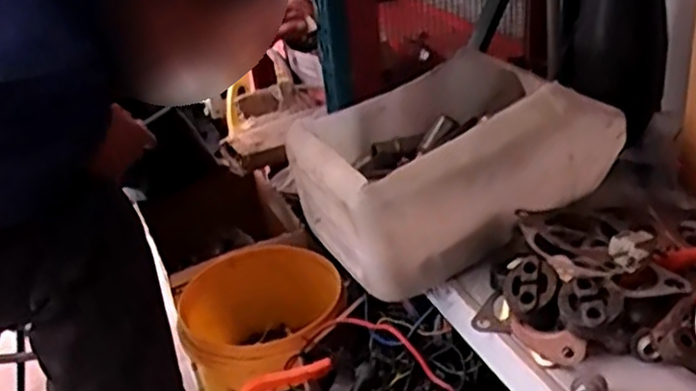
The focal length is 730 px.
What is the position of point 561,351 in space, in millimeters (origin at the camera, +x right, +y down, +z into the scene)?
(184, 135, 628)

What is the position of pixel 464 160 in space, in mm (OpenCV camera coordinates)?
(114, -34, 711)

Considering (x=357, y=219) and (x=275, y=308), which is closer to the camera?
(x=357, y=219)

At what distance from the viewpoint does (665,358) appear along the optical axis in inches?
23.49

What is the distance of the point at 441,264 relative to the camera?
0.736m

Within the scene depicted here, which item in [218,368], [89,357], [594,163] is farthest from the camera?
[218,368]

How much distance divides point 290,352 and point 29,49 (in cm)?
50.2

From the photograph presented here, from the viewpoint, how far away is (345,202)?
2.311 feet

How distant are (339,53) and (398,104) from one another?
0.097m

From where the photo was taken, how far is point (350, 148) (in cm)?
89.2

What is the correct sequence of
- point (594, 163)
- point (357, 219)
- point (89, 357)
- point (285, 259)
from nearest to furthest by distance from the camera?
point (357, 219)
point (594, 163)
point (89, 357)
point (285, 259)

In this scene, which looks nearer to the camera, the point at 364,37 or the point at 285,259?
the point at 364,37

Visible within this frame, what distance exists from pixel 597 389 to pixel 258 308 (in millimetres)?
729

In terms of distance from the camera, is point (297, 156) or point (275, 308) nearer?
point (297, 156)

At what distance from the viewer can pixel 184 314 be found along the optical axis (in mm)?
1144

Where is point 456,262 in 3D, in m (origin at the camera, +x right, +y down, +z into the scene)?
(0.111, 0.068, 0.741)

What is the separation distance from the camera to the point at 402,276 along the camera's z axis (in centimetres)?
72.0

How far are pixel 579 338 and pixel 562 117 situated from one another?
224mm

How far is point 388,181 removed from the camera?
690 millimetres

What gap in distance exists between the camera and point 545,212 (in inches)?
30.21

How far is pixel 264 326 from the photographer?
4.091 ft

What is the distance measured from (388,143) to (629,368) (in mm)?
404

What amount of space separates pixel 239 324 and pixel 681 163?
0.731 metres
